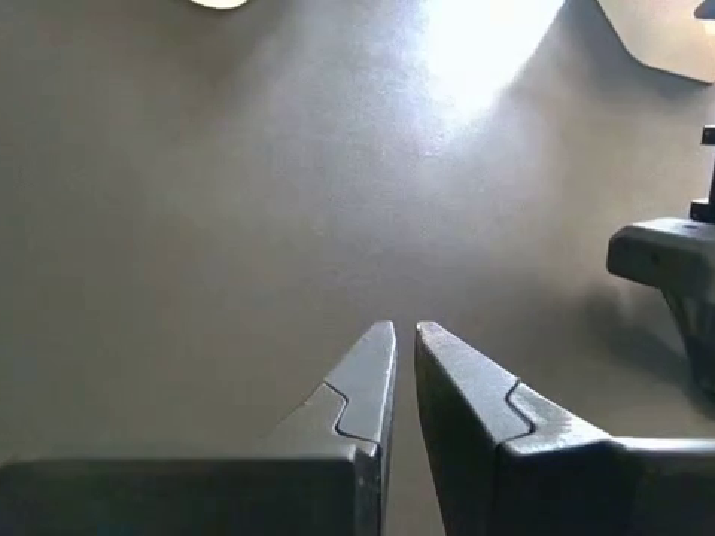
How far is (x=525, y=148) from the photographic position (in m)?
0.352

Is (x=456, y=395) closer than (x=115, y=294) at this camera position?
Yes

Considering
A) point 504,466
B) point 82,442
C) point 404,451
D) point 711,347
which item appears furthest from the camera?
point 711,347

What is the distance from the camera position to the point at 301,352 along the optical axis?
218mm

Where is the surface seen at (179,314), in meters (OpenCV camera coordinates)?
(-0.077, 0.020, 0.211)

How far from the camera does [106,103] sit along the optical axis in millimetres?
262

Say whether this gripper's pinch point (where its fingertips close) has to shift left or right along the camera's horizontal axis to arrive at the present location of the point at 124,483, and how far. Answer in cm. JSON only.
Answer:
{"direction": "left", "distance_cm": 3.0}

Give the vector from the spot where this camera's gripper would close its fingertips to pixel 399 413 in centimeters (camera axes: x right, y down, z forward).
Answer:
(0.6, 4.6, 10.7)

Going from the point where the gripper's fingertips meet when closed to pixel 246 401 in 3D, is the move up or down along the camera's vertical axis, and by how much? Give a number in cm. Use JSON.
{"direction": "down", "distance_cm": 3.6}

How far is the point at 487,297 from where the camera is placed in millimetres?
266

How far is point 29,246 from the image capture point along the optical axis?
0.208 m

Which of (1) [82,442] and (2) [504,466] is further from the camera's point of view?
(1) [82,442]

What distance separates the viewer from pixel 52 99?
0.253 metres

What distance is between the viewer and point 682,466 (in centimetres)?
3.4

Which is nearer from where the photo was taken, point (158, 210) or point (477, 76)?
point (158, 210)

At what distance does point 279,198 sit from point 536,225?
165mm

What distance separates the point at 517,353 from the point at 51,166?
0.814 ft

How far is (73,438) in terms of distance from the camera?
0.175 m

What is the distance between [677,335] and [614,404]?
81 millimetres

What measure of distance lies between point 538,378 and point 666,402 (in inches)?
3.22

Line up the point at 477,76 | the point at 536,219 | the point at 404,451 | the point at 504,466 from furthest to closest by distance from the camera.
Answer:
the point at 477,76, the point at 536,219, the point at 404,451, the point at 504,466

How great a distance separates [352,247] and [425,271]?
0.137 feet

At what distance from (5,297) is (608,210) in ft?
1.169

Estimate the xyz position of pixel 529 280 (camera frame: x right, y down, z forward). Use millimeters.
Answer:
(101, 7, 281)

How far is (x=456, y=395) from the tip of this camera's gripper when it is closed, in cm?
3.1

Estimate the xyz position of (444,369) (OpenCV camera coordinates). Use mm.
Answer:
(15, 18, 84)

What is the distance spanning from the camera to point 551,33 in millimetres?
471
